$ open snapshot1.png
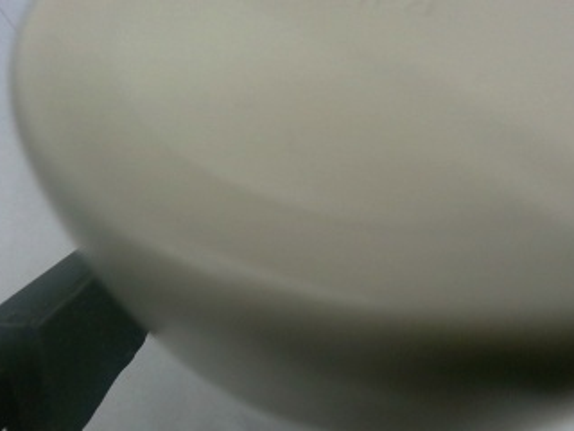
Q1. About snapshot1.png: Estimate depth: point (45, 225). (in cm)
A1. Looking through the camera, point (45, 225) is about 16.7 cm away.

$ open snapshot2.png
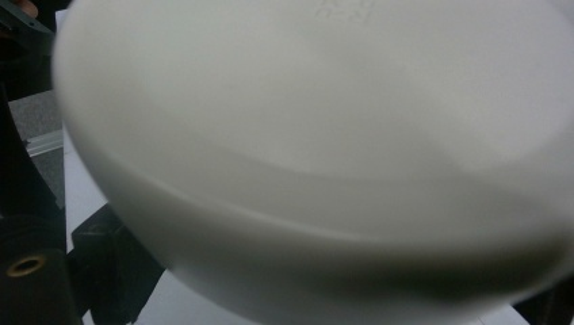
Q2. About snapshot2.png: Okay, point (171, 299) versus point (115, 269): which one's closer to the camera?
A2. Of the two, point (171, 299) and point (115, 269), the one nearest the camera is point (115, 269).

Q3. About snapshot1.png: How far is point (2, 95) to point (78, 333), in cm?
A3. Measured in 3D, the distance from point (2, 95) to point (78, 333) is 21.5 cm.

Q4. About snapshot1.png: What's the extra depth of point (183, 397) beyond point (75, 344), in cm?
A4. The extra depth of point (183, 397) over point (75, 344) is 6.2 cm.

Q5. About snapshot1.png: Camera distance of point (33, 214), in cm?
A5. Measured from the camera, point (33, 214) is 17.1 cm away.

